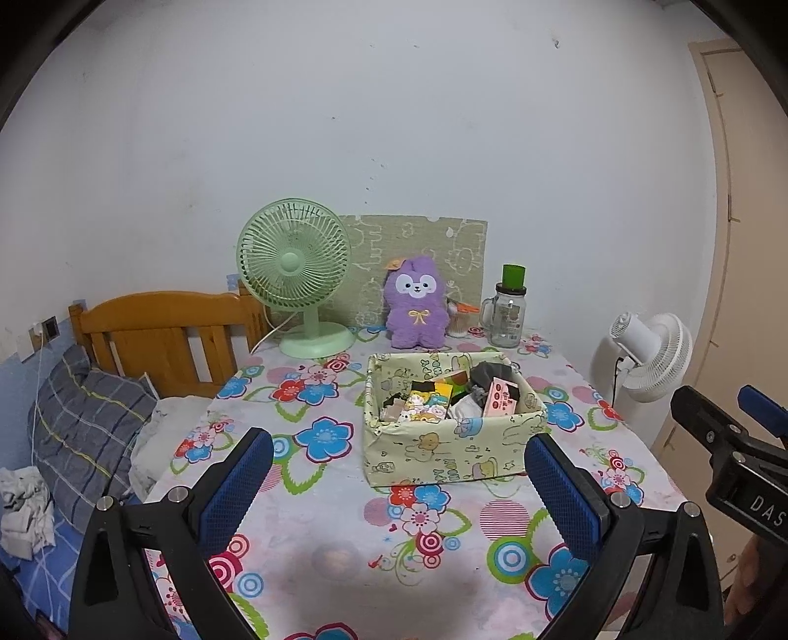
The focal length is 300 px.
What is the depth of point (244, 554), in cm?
22.3
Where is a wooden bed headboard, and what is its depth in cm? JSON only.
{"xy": [146, 327], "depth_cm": 72.8}
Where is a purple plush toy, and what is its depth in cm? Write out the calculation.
Pixel: (414, 294)
Endpoints: (389, 305), (446, 300)
Size in the image = √((446 - 389)² + (305 - 300)²) = 57 px
True size ≈ 13.1 cm
Distance from the camera = focal length × true size / size in the image = 300 × 13.1 / 57 = 68.9 cm
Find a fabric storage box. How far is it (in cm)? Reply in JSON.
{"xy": [414, 452], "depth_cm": 29.8}
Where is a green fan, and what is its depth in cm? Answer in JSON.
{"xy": [294, 245], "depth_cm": 49.1}
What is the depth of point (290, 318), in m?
0.776
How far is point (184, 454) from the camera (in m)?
0.334
